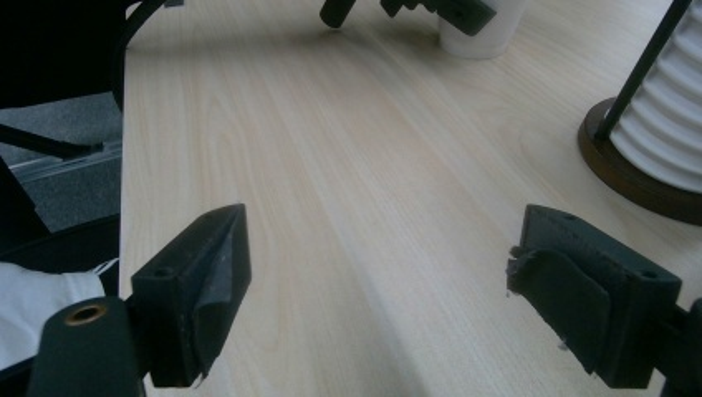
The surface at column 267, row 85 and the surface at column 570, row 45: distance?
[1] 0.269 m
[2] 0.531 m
[1] 0.269 m

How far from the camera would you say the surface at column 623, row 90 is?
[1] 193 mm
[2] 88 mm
[1] 193 mm

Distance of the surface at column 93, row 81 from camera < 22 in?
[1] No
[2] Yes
[1] No

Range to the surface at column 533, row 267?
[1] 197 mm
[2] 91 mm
[2] 91 mm

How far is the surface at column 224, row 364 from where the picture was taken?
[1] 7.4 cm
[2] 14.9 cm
[2] 14.9 cm

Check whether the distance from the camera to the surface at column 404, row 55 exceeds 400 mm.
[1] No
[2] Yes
[1] No

